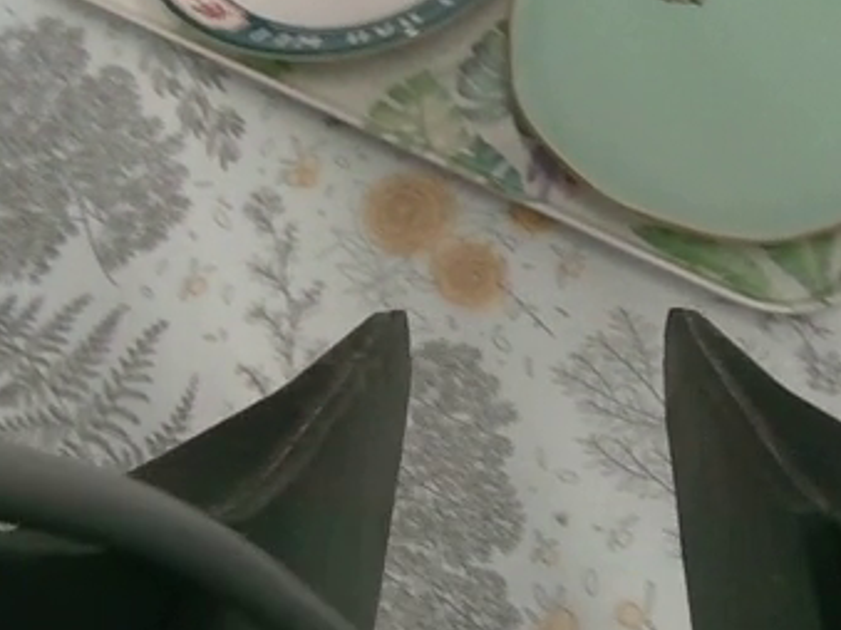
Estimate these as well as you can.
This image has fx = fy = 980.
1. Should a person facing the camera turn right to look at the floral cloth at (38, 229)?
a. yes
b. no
a.
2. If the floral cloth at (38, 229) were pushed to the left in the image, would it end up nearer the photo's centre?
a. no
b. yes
a.
